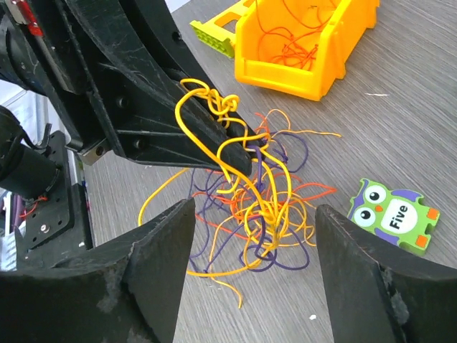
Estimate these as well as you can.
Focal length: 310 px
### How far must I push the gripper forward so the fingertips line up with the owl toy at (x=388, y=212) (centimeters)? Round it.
About 6 cm, forward only.

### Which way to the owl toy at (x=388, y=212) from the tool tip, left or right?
Easy: right.

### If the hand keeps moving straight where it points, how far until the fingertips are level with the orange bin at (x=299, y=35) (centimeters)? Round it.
33 cm.

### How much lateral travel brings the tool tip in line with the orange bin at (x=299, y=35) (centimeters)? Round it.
From here, 6 cm to the right.

